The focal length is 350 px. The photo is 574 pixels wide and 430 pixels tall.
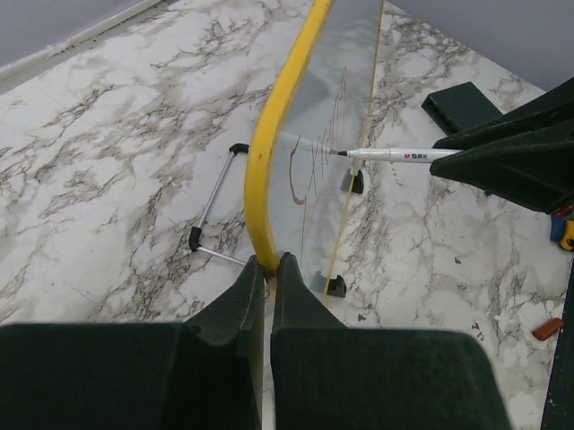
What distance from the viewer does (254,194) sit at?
99 millimetres

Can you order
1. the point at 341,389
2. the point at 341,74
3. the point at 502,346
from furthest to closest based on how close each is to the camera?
the point at 502,346
the point at 341,74
the point at 341,389

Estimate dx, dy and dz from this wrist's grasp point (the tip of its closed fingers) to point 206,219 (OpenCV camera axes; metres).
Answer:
(-0.084, -0.018, 0.236)

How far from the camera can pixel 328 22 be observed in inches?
5.46

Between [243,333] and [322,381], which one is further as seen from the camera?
[243,333]

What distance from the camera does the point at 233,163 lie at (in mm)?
428

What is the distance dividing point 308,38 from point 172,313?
289 millimetres

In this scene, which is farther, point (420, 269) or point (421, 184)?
point (421, 184)

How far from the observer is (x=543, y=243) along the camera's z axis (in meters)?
0.467

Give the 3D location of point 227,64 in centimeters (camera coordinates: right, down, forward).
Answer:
(-9.2, -22.7, 51.3)

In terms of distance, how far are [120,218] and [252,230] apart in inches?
12.20

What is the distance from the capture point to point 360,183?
0.445m

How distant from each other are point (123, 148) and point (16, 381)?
1.402 feet

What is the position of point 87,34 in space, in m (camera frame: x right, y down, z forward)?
(-0.288, -0.264, 0.495)

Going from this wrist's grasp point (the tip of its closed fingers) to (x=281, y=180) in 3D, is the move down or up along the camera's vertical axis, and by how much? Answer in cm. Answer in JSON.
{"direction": "up", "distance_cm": 3.2}

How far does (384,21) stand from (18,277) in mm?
686

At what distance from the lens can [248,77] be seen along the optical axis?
509mm

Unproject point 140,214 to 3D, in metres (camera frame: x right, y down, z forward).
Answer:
(-0.160, -0.005, 0.375)

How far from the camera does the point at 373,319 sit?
1.222ft

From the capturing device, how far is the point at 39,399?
0.030 meters

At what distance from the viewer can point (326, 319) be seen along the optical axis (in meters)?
0.083

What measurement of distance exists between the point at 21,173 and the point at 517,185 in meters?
0.462

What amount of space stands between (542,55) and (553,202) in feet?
1.925

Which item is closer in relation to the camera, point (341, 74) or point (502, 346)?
point (341, 74)

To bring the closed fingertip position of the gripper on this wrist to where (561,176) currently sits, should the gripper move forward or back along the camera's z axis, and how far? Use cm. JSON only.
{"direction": "forward", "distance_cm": 6.4}

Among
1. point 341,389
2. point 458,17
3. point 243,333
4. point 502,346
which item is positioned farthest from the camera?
point 458,17

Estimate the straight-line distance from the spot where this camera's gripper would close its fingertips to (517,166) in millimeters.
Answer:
171
